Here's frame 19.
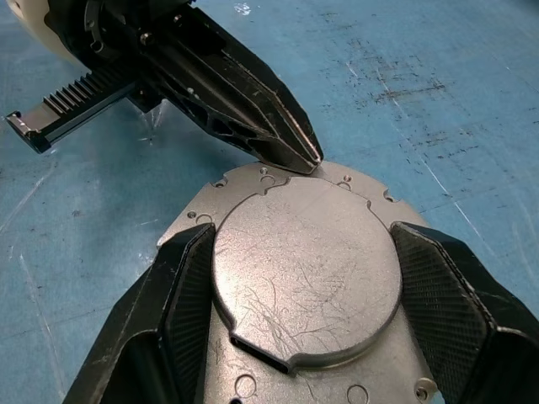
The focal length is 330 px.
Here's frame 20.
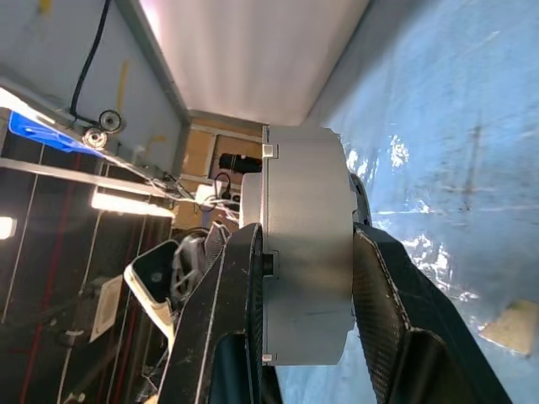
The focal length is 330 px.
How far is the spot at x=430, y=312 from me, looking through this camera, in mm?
63 millimeters
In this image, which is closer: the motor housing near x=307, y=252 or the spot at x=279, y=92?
the motor housing near x=307, y=252
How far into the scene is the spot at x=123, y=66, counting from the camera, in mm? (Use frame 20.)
646 millimeters
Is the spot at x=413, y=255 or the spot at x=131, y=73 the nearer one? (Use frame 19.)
the spot at x=413, y=255
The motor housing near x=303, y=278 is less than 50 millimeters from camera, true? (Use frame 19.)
no
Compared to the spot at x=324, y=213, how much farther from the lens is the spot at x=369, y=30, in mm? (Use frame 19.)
163 millimeters
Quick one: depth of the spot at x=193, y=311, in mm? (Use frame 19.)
76 millimeters
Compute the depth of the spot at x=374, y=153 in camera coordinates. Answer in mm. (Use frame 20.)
415 millimeters
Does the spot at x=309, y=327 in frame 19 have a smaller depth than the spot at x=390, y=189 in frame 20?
yes
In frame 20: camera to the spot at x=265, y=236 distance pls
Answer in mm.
91 millimeters
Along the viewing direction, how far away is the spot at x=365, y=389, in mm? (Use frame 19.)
77 millimeters
